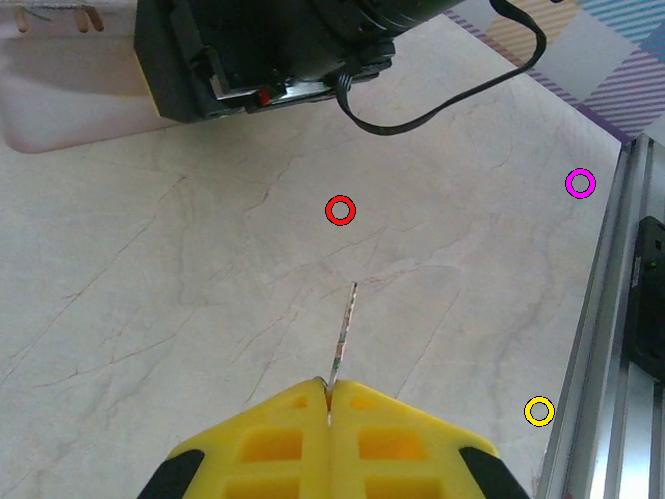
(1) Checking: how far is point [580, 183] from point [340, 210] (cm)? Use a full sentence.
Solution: The vector from point [580, 183] to point [340, 210] has a length of 29.8 cm.
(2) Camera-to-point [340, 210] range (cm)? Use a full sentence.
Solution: The depth at point [340, 210] is 29.1 cm.
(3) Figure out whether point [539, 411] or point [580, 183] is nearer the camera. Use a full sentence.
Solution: In the depth comparison of point [580, 183] and point [539, 411], the closer one is point [539, 411].
